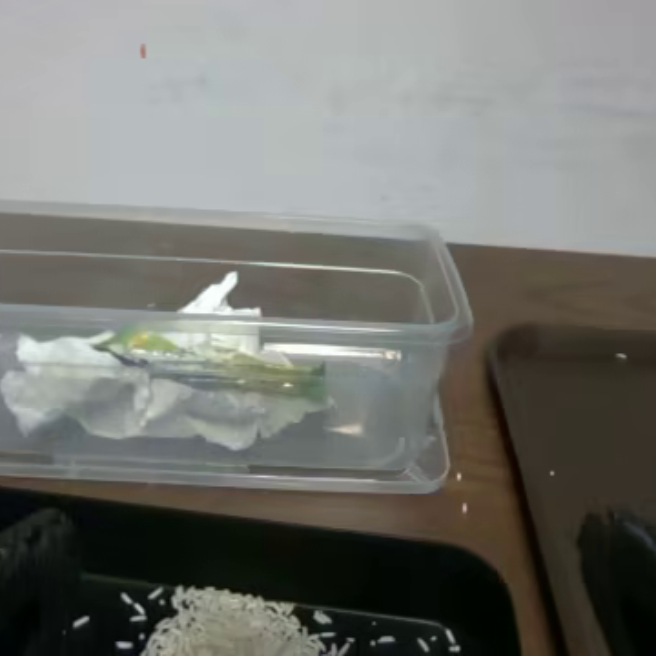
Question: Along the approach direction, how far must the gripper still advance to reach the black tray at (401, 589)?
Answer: 105 mm.

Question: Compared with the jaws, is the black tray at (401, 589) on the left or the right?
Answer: Right.

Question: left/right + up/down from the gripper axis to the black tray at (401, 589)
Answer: Right 32 mm; down 137 mm.

